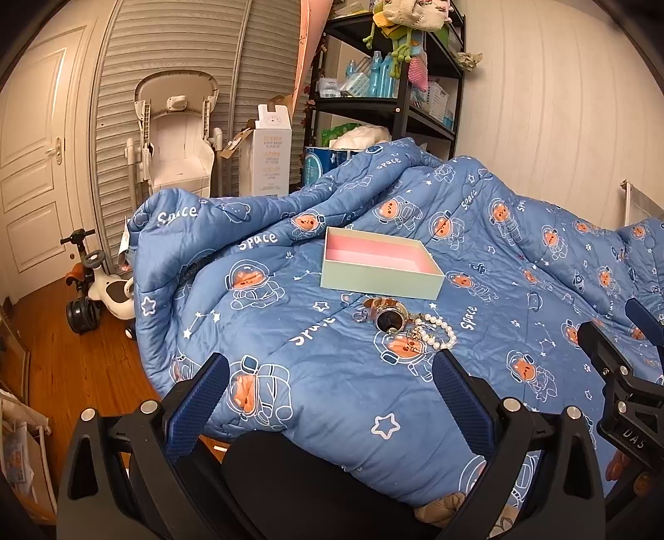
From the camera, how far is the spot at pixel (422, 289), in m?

0.399 m

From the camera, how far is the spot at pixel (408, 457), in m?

0.178 m

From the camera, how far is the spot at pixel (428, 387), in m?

0.242 m

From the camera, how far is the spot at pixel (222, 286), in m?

0.344 m

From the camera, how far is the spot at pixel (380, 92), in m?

0.800 m

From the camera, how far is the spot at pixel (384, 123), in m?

1.127 m

